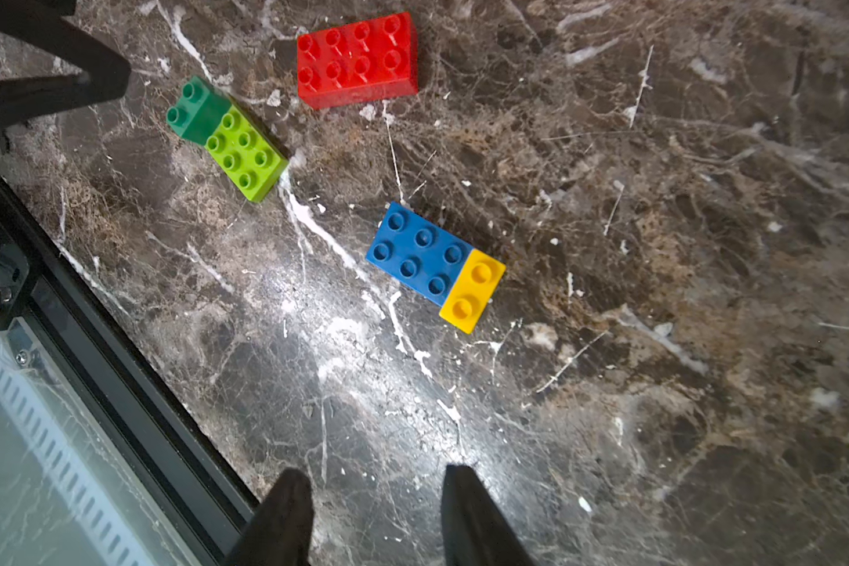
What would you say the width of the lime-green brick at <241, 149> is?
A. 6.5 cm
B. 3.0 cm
B
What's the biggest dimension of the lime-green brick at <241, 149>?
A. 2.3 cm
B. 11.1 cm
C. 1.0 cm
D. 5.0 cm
D
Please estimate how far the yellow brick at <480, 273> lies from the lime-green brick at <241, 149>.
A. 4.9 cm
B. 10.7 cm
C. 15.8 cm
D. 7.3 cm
C
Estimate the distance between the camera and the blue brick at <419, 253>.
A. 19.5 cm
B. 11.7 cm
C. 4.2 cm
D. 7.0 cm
A
